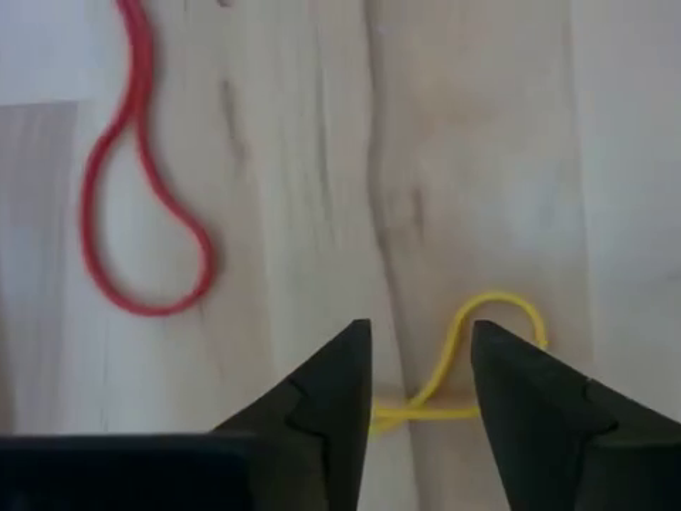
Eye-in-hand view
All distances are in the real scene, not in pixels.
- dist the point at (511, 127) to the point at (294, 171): 6.0 cm.
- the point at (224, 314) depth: 13.0 cm.
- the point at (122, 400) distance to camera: 13.3 cm.
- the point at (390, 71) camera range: 12.3 cm.
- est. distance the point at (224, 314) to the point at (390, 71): 8.0 cm.
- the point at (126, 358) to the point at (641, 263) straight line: 14.4 cm.
